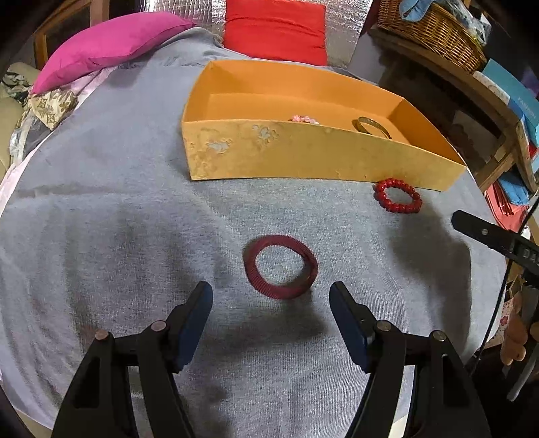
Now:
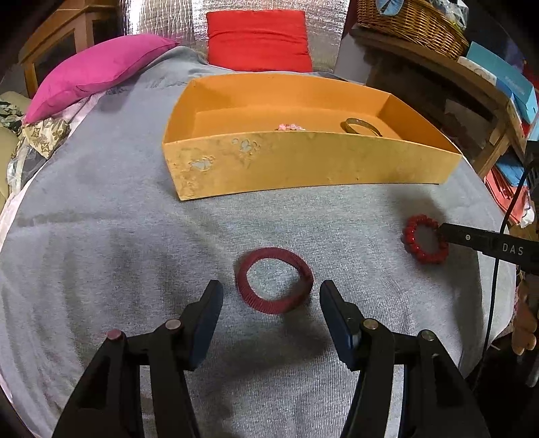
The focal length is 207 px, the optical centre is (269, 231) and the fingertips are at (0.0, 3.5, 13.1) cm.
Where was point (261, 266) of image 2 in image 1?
[269, 251]
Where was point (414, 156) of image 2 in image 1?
[421, 162]
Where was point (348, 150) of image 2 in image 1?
[361, 149]
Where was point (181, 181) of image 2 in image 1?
[195, 161]
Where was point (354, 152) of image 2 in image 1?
[365, 151]
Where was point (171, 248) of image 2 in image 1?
[181, 227]
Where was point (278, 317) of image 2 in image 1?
[282, 302]
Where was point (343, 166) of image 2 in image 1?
[353, 163]
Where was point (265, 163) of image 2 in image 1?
[280, 152]
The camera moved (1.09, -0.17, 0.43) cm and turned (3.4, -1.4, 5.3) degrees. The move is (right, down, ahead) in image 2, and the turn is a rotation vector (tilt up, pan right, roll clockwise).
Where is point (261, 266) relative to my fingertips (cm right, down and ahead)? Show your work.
Match in image 1: (269, 251)
Lens distortion: small
With the camera's turn undone = (269, 251) rotated by (-3.4, 1.4, -5.3) degrees = (277, 263)
Shift in x = 277 - 261 = 16 px
Pixels from centre = 277 - 269 = 8 px
Depth = (focal length * move right - pixels from centre * move ahead) / shift = (207 * 1.09 - 8 * 0.43) / 16 = (225.63 - 3.44) / 16 = 222.19 / 16 = 13.9 cm
Right of the camera = (x - centre x) * depth / focal length = (261 - 269) * 13.9 / 207 = -0.5 cm
Down from the camera = (y - centre y) * depth / focal length = (266 - 231) * 13.9 / 207 = 2.4 cm
Offset = (right, down, depth) - fingertips = (-0.5, 2.4, 13.9) - (0.0, 3.5, 13.1) = (-0.5, -1.1, 0.8) cm
Would closing now pinch that exact spot? maybe
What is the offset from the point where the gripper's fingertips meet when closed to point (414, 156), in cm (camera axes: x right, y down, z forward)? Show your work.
Match in image 1: (421, 162)
Lens distortion: too large to triangulate
Estimated depth ~ 17.2 cm
Right of the camera ~ 15.7 cm
Down from the camera ~ -8.1 cm
Offset = (right, down, depth) - fingertips = (15.7, -8.1, 17.2) - (0.0, 3.5, 13.1) = (15.7, -11.6, 4.1) cm
Would closing now pinch that exact spot? no
